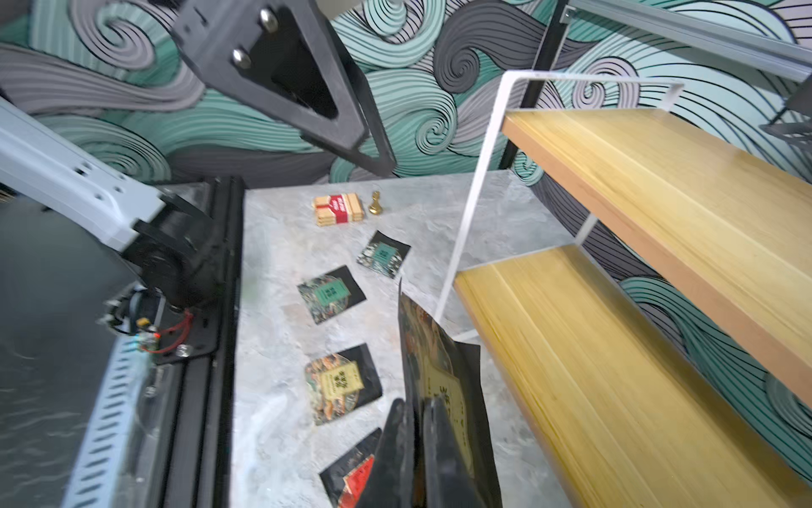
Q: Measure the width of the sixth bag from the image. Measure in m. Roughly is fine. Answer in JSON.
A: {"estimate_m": 0.08}
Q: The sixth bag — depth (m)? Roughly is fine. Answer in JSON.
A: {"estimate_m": 0.54}
